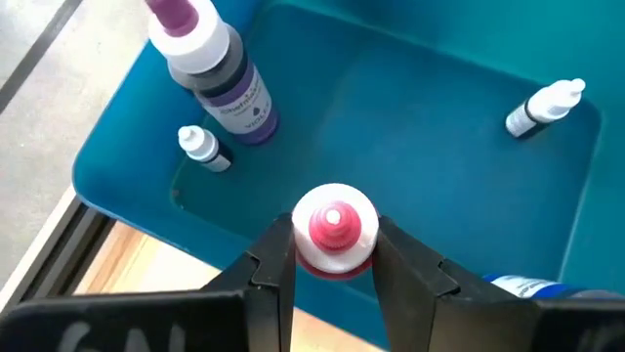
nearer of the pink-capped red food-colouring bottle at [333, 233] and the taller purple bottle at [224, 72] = pink-capped red food-colouring bottle
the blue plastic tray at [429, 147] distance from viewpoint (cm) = 20
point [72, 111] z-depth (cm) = 116
